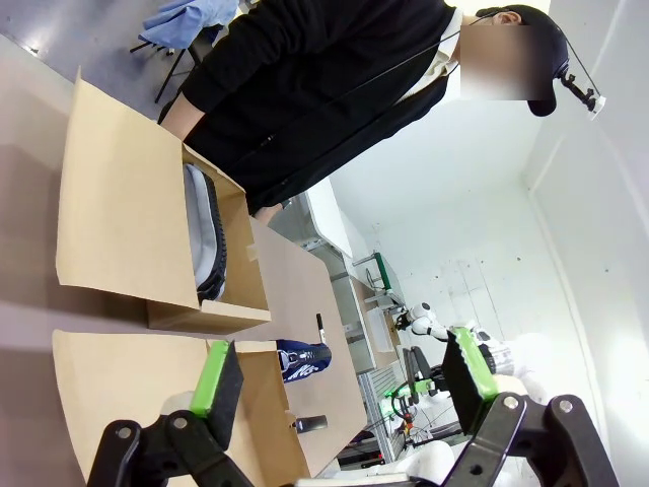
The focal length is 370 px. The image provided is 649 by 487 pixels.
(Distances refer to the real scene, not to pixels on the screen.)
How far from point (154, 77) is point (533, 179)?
3.584 metres

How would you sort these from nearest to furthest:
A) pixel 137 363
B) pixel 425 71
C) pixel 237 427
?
1. pixel 137 363
2. pixel 237 427
3. pixel 425 71

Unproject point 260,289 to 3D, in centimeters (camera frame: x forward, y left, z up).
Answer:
(58.1, 10.3, -6.5)

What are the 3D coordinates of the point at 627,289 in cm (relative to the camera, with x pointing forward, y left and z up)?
(217.7, -237.3, -31.9)

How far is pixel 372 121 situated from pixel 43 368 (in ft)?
2.297

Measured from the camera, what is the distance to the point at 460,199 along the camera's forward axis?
3.804 metres

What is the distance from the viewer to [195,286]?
1.313 ft

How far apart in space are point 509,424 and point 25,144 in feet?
1.542

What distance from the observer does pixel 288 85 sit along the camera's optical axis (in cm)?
63.2

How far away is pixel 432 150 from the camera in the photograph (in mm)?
3094

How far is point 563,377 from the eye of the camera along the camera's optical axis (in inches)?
109.29

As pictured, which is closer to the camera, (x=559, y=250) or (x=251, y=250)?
(x=251, y=250)

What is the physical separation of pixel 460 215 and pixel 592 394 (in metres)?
2.313

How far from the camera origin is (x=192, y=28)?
1.610 meters

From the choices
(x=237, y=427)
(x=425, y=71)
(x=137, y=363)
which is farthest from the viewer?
(x=425, y=71)

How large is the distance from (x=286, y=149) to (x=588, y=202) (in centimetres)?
294.9

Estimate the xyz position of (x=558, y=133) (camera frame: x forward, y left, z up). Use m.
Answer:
(2.732, -2.100, 1.037)

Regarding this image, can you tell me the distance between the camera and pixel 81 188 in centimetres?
27.2

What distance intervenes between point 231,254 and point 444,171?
10.369ft

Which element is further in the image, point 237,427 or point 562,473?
point 237,427

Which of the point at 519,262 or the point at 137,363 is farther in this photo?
the point at 519,262

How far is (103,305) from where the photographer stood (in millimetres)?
363

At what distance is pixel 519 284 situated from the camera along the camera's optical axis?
3266 millimetres
